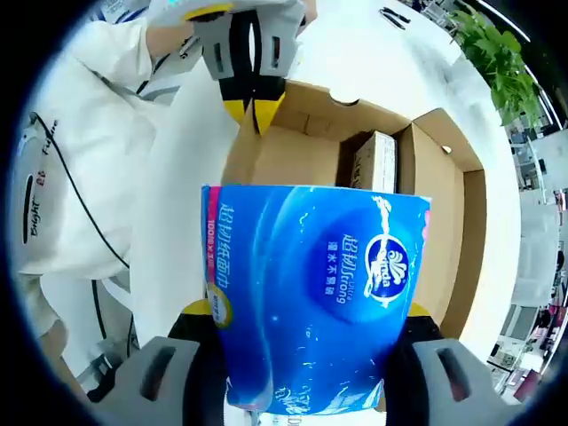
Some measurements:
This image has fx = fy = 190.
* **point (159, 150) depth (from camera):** 19.8 centimeters
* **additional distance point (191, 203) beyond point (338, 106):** 4.9 centimeters
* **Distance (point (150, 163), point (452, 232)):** 41.4 centimeters
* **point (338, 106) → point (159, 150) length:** 23.9 centimeters
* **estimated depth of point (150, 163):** 19.5 centimeters
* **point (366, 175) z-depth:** 17.9 centimeters
